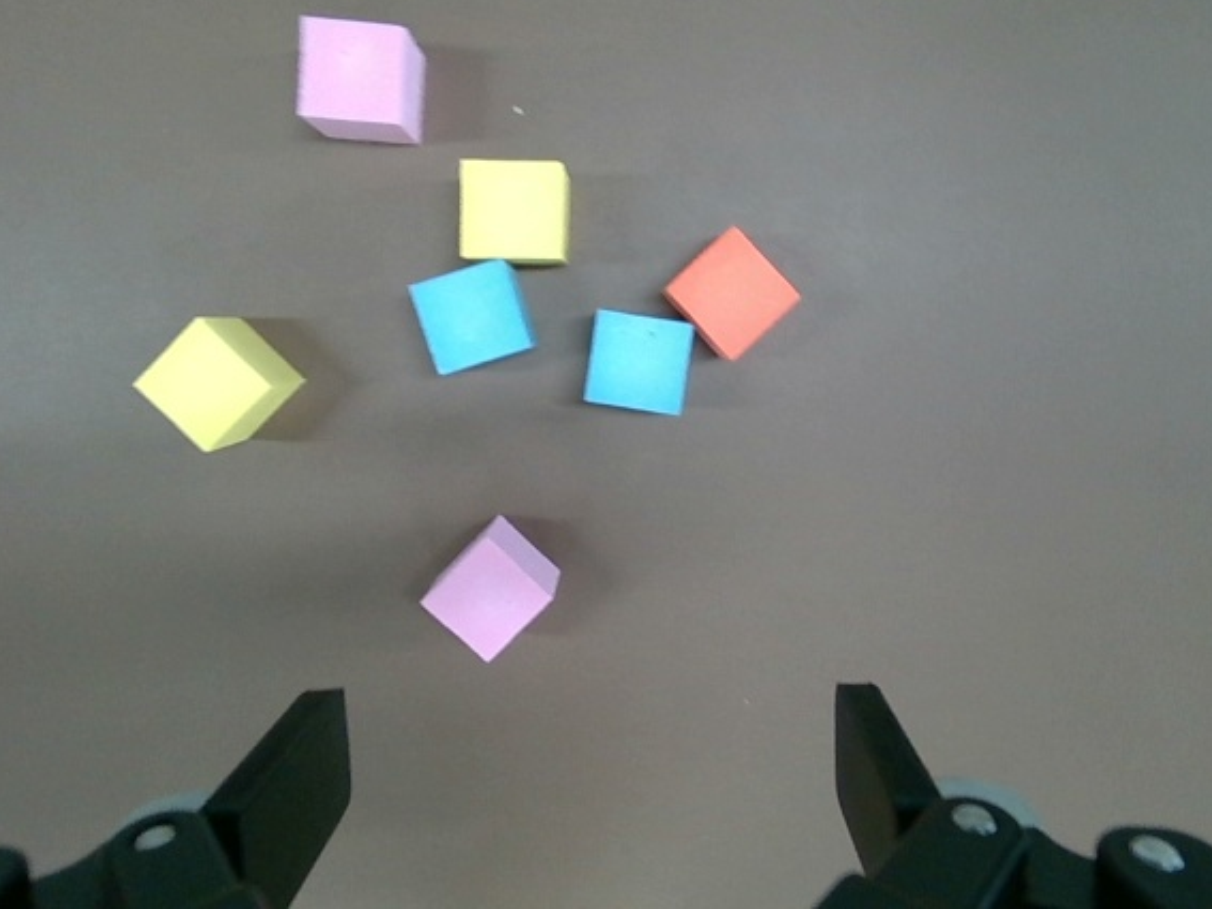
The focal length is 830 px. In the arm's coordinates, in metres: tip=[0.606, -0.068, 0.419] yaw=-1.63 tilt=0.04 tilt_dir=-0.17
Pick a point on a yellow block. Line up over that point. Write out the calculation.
Yellow block: pixel (216, 383)
Where the gripper would land: (623, 438)
Gap right in the image ≈ -0.253 m
Gap up in the image ≈ 0.045 m
Image right, in the arm's axes = (cos(yaw), sin(yaw)) = (cos(-1.63), sin(-1.63)) = (-0.059, -0.998)
Image up, in the arm's axes = (-sin(yaw), cos(yaw)) = (0.998, -0.059)
Move = gap right · image right + gap up · image up = -0.253 · (-0.059, -0.998) + 0.045 · (0.998, -0.059) = (0.060, 0.250) m
Target = tip + move = (0.606, -0.068) + (0.060, 0.250) = (0.666, 0.182) m
Length of the move = √(0.060² + 0.250²) = 0.257 m
Lined up before the move (within 0.02 m)? 0.257 ≥ 0.02, so no
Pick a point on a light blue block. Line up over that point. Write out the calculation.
Light blue block: pixel (473, 311)
Where the gripper would land: (623, 438)
Gap right in the image ≈ -0.091 m
Gap up in the image ≈ 0.089 m
Image right, in the arm's axes = (cos(yaw), sin(yaw)) = (cos(-1.63), sin(-1.63)) = (-0.059, -0.998)
Image up, in the arm's axes = (-sin(yaw), cos(yaw)) = (0.998, -0.059)
Move = gap right · image right + gap up · image up = -0.091 · (-0.059, -0.998) + 0.089 · (0.998, -0.059) = (0.094, 0.086) m
Target = tip + move = (0.606, -0.068) + (0.094, 0.086) = (0.700, 0.018) m
Length of the move = √(0.094² + 0.086²) = 0.127 m
Lined up before the move (within 0.02 m)? 0.127 ≥ 0.02, so no
